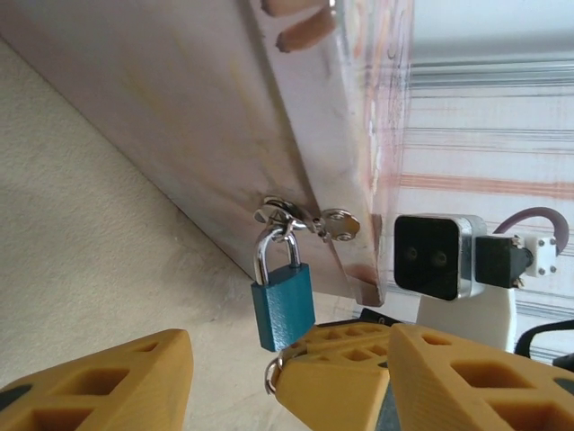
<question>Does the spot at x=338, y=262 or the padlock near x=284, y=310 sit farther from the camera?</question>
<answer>The spot at x=338, y=262</answer>
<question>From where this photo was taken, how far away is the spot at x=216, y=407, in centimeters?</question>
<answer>20.7 cm</answer>
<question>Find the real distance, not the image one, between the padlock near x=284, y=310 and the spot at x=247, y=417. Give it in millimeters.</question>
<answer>176 mm</answer>
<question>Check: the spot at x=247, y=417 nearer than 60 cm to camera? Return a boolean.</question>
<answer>True</answer>
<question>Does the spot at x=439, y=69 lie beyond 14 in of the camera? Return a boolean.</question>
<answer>True</answer>
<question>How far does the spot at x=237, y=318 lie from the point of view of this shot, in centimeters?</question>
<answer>22.2 cm</answer>
